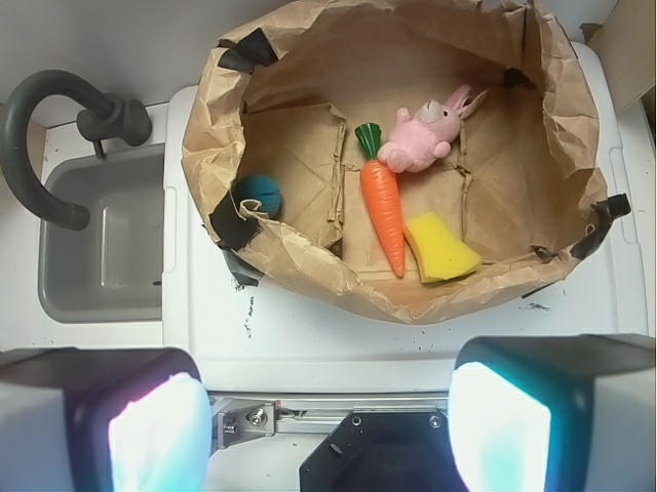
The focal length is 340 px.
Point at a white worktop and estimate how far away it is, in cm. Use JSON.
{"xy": [308, 338], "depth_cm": 28.4}
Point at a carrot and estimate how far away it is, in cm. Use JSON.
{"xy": [382, 215], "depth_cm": 27.1}
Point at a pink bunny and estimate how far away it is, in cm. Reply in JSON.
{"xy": [427, 131], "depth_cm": 26.2}
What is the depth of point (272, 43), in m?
0.217
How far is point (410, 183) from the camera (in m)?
0.288
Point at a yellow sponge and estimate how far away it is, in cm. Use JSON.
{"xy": [442, 248], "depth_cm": 25.3}
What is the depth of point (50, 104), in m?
0.345
